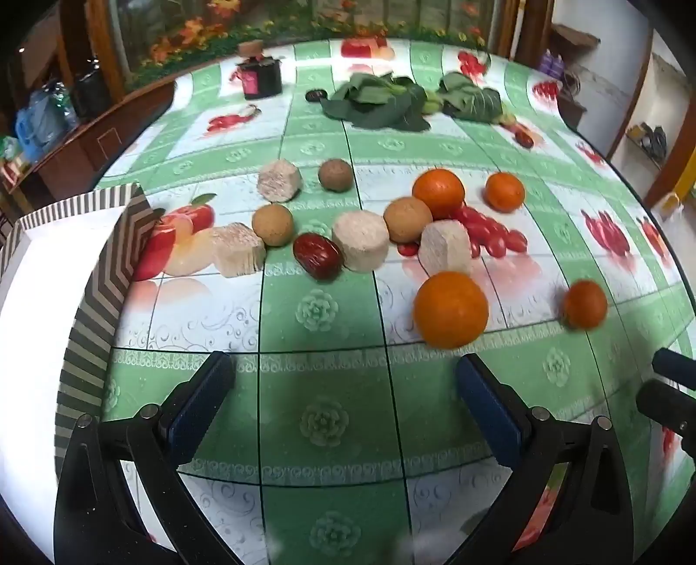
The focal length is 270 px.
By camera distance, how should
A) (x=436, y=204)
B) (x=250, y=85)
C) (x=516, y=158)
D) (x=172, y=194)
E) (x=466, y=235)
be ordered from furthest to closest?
1. (x=250, y=85)
2. (x=516, y=158)
3. (x=172, y=194)
4. (x=436, y=204)
5. (x=466, y=235)

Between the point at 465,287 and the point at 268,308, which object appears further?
the point at 268,308

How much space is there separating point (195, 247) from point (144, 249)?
48mm

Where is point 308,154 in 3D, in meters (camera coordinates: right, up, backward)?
(-0.030, 0.107, -0.202)

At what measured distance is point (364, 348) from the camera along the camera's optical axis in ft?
0.390

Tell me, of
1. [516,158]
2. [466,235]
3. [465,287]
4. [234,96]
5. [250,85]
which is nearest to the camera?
[465,287]

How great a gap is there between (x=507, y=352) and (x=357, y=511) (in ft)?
0.338

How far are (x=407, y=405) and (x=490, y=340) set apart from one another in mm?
54

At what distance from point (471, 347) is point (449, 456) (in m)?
0.054

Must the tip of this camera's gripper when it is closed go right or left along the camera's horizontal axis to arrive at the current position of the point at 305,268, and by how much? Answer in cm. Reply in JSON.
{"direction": "left", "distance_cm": 1.9}

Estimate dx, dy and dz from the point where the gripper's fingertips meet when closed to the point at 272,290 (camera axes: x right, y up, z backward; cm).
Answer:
(-3.7, 3.1, -0.4)

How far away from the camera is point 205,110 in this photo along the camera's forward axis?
0.296 m

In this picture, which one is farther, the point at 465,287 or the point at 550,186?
the point at 550,186

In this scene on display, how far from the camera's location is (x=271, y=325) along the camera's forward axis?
12.4 cm

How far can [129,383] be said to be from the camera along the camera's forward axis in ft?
0.335

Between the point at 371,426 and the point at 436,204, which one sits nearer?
the point at 371,426

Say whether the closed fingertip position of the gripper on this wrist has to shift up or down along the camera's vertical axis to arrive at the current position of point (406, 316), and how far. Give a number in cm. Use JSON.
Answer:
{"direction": "up", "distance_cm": 1.9}

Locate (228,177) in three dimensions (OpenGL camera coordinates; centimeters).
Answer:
(-9.4, 8.6, -18.9)

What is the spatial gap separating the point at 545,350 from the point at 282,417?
13.9 centimetres

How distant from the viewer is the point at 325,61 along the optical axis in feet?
1.098

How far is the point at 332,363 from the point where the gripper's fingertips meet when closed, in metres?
0.016

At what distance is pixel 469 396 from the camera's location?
0.305ft

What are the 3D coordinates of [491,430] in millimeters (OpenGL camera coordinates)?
(50, -50, -72)

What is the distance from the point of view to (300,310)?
0.129m

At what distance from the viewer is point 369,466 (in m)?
0.090

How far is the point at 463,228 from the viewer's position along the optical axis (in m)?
0.124

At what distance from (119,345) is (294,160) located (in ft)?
0.607
